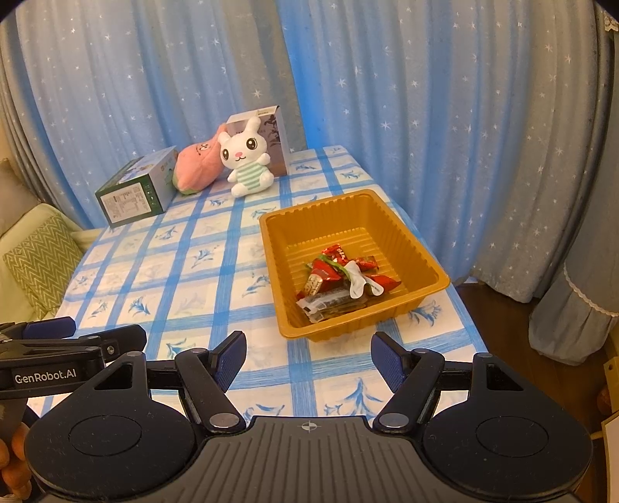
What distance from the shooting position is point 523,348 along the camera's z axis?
1.015m

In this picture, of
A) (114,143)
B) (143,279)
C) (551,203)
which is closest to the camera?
(143,279)

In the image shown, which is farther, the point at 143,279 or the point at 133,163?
the point at 133,163

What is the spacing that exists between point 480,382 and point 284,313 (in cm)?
28.0

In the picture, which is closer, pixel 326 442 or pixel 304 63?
pixel 326 442

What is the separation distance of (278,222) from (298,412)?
32.2 cm

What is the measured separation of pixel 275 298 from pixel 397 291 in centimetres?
18.2

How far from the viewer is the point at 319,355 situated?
1.172 ft

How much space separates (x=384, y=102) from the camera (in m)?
0.774

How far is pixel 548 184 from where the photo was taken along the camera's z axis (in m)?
0.794

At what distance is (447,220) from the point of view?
1.047m

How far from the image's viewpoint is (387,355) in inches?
4.25

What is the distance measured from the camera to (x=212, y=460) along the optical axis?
0.044 metres

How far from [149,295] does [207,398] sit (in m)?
0.508

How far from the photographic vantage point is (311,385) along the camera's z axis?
32.8 centimetres

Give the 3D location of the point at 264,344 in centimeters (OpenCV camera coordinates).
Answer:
(-5.9, 10.4, 38.1)

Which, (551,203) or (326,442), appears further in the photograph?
(551,203)

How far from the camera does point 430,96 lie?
0.700 metres

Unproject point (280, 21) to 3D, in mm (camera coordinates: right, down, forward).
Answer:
(-82, -735, 634)

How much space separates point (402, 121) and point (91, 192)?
1.467m

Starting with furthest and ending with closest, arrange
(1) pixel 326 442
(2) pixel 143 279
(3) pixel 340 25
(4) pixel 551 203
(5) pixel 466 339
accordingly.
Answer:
(4) pixel 551 203
(3) pixel 340 25
(2) pixel 143 279
(5) pixel 466 339
(1) pixel 326 442

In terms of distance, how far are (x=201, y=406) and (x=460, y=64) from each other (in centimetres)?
101.8

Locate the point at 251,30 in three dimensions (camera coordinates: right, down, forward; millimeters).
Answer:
(-162, -683, 619)
